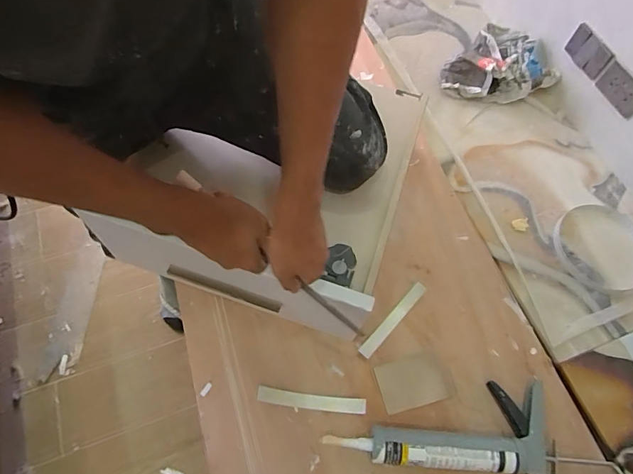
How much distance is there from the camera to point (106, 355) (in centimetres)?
116.4

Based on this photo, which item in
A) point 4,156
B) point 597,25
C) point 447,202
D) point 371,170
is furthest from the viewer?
point 597,25

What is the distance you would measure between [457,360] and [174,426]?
2.624 ft

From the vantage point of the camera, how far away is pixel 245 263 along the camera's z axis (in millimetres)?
451

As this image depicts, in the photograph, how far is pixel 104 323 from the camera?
121.0cm

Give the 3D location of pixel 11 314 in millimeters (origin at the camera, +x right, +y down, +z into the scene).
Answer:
(-905, 232, 1199)

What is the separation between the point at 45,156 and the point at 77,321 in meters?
1.072

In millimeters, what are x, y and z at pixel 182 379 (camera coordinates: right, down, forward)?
(-383, 410, 1150)

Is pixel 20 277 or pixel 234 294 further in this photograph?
pixel 20 277

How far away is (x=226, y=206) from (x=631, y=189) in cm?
104.6

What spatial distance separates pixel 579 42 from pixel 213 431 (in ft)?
3.846

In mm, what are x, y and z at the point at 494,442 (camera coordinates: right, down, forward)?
(268, 309, 594)

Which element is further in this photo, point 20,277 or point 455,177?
point 20,277

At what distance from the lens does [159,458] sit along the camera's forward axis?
1.036m

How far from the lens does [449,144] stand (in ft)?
3.352

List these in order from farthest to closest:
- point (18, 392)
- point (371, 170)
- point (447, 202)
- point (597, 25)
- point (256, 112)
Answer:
point (18, 392) > point (597, 25) > point (447, 202) > point (371, 170) > point (256, 112)

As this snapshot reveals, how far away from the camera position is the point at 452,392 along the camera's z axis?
0.669m

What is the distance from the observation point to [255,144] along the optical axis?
0.611 metres

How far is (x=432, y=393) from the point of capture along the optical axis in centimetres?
66.9

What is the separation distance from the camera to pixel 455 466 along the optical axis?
1.895 ft

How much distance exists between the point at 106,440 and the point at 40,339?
366 mm

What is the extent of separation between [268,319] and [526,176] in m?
0.725

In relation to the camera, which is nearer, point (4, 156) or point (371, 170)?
point (4, 156)
